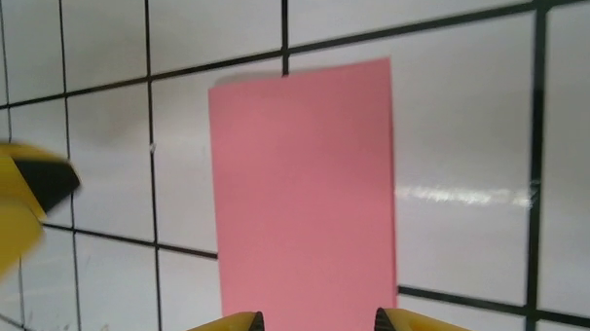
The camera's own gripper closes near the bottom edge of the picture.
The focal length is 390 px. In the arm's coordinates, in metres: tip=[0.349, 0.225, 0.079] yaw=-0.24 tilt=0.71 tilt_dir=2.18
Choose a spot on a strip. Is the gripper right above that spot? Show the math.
Strip: pixel (307, 213)
Spot straight below the gripper: (412, 271)
Gap right in the image ≈ -0.047 m
Gap up in the image ≈ 0.021 m
Image right, in the arm's axes = (cos(yaw), sin(yaw)) = (cos(-0.24), sin(-0.24)) = (0.971, -0.238)
Image up, in the arm's axes = (-sin(yaw), cos(yaw)) = (0.238, 0.971)
Move = gap right × image right + gap up × image up = -0.047 × (0.971, -0.238) + 0.021 × (0.238, 0.971) = (-0.041, 0.032) m
Target = tip + move = (0.349, 0.225) + (-0.041, 0.032) = (0.308, 0.257) m
Length of the move = √((-0.041)² + 0.032²) = 0.052 m
Lined up (within 0.02 m)? 0.052 ≥ 0.02, so no
